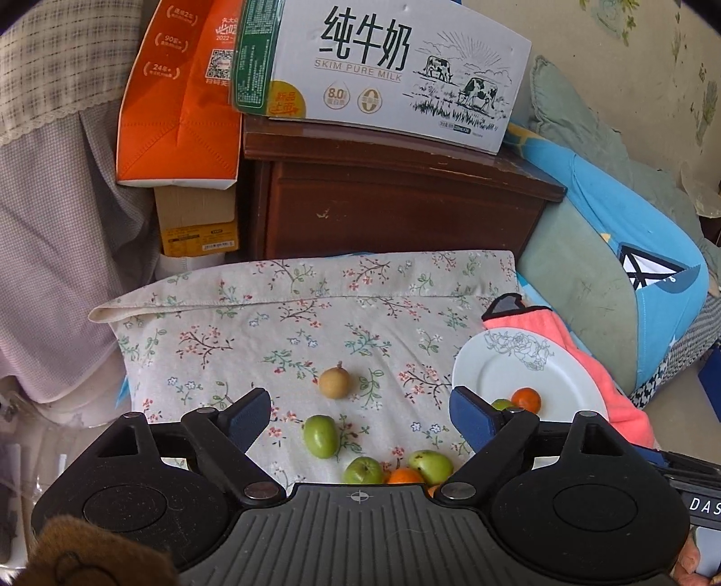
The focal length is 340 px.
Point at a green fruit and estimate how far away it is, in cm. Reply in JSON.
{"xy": [321, 438], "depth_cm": 23.4}
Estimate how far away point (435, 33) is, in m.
0.296
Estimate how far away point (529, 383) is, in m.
0.336
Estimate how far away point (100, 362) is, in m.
0.417
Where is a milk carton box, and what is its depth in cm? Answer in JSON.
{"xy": [436, 70], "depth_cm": 33.2}
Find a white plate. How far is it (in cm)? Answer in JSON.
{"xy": [501, 361], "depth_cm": 35.1}
